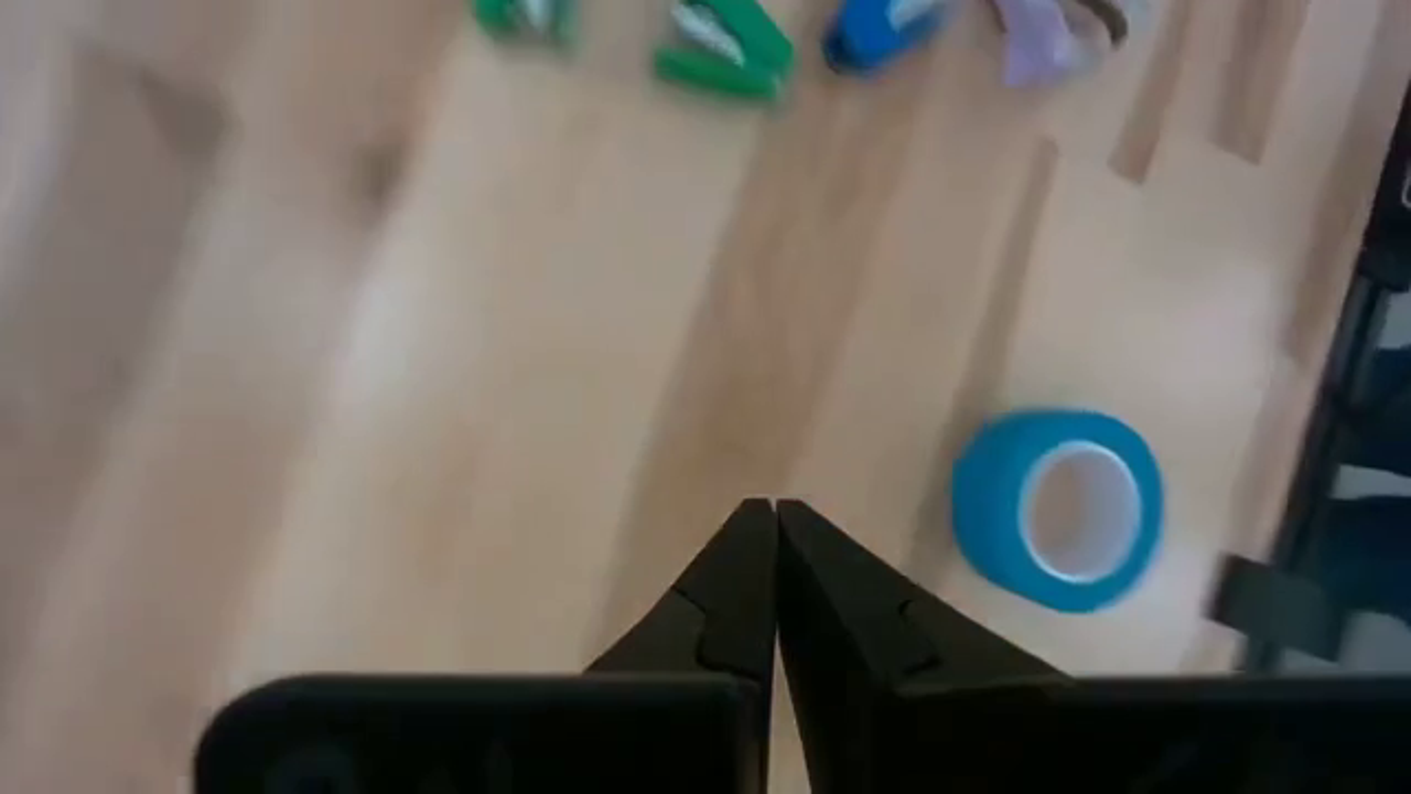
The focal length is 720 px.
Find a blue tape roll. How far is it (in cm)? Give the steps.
Position in the image: (1074, 572)
Edges: (953, 511), (1160, 511)
Apparent size = 1160 − 953 = 207 px
Actual size ≈ 6.3 cm
Depth = focal length × actual size / apparent size = 720 × 6.3 / 207 = 21.9 cm
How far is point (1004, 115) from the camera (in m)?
0.234
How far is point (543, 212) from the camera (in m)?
0.202
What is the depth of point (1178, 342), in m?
0.251
